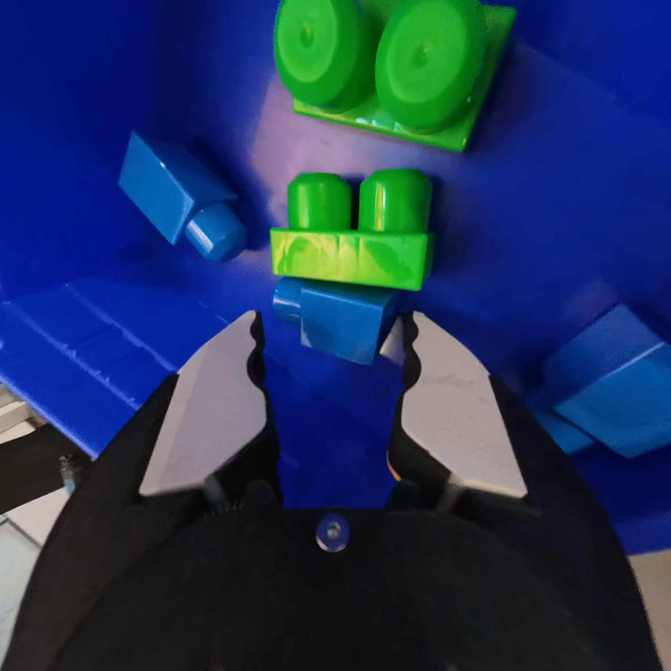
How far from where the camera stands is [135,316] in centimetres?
17.5

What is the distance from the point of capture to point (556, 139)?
0.306 feet

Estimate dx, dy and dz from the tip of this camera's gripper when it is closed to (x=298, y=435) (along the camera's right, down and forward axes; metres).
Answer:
(-0.022, 0.071, 0.029)

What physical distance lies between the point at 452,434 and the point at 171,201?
14.8 cm

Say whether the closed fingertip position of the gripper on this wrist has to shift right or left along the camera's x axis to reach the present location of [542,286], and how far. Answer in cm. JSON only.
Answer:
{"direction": "right", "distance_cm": 8.4}

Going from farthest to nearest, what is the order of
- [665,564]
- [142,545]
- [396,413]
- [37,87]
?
[665,564] > [37,87] > [396,413] > [142,545]

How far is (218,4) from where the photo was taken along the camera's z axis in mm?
113

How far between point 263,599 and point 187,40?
0.195 m

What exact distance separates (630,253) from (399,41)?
0.102m

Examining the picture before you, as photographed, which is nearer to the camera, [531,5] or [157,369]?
[531,5]

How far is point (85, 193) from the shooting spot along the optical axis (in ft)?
0.484

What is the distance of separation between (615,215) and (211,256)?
6.44 inches

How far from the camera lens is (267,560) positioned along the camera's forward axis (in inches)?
1.79

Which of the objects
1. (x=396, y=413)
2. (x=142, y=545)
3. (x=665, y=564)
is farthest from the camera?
(x=665, y=564)

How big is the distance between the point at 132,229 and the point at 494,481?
227 mm

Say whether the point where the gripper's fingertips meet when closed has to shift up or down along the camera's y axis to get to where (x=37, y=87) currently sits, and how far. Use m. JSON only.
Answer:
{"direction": "up", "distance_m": 0.087}

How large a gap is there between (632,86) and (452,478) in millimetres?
121

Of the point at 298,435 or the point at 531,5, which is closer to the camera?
the point at 531,5

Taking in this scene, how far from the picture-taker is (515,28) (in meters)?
0.084

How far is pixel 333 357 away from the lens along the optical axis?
6.98 inches

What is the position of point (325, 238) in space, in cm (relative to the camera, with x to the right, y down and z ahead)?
(-0.4, -3.6, 10.5)

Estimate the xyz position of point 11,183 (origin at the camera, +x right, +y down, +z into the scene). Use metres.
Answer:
(-0.142, -0.066, 0.123)

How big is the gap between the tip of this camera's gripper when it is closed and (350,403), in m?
0.075

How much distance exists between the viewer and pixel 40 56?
10.6 cm

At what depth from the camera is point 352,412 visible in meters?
0.194

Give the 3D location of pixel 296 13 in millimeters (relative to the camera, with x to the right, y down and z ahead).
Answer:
(-10, -84, 73)

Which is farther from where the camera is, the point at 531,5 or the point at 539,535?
the point at 531,5
